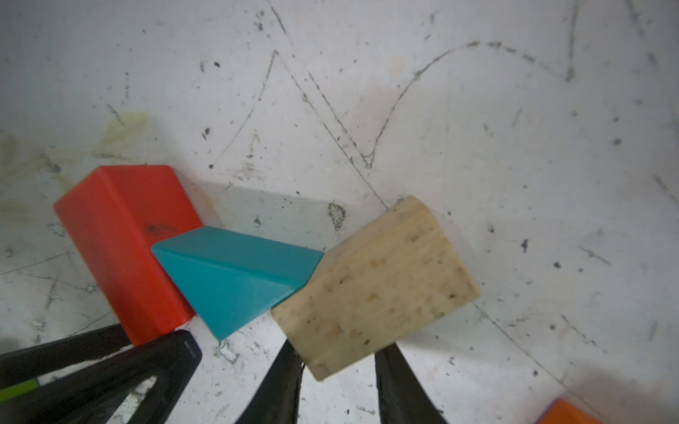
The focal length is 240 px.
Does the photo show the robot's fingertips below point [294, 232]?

Yes.

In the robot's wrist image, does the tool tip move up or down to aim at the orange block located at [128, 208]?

Up, toward the orange block located at [128, 208].

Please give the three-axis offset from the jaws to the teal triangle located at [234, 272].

34 mm to the left, 35 mm up and 1 mm back to reach the teal triangle located at [234, 272].

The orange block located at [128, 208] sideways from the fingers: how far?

Around 74 mm to the left.

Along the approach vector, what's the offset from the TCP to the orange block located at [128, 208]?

It's 12 mm.

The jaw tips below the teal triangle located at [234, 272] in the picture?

Yes.

